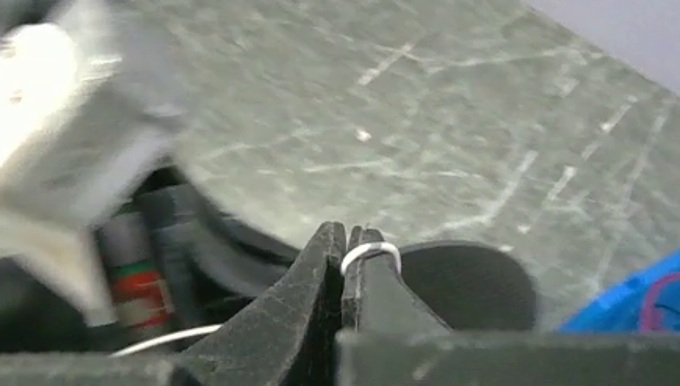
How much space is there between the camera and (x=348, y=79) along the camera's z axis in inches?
28.26

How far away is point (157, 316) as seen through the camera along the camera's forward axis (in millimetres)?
186

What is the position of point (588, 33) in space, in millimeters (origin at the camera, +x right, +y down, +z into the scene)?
(282, -180, 745)

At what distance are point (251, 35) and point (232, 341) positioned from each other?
697 mm

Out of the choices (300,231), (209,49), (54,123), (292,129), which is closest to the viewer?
(54,123)

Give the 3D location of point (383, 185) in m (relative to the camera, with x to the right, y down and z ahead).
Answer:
(0.042, -0.007, 0.652)

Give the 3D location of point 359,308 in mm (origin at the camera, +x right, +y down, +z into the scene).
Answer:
(3, 16, 94)

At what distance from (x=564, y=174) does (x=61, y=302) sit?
0.549 m

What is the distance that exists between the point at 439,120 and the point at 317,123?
0.125 metres

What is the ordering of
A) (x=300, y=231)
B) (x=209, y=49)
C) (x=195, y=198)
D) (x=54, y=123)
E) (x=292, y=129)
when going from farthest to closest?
(x=209, y=49) → (x=292, y=129) → (x=300, y=231) → (x=195, y=198) → (x=54, y=123)

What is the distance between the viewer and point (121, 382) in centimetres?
3.4

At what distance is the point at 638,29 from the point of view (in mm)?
696

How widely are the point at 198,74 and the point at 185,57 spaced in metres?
0.028

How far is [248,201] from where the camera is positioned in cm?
64.3

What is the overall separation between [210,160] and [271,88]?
0.105 metres

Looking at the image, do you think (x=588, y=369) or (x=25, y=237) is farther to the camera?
(x=25, y=237)

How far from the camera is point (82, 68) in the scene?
140mm

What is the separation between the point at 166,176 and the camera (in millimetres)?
206

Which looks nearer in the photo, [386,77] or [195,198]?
[195,198]

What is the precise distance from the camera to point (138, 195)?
19.3cm

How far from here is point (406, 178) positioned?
2.152 feet

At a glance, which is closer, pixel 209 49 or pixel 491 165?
pixel 491 165

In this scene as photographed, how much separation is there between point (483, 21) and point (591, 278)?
32.1 cm
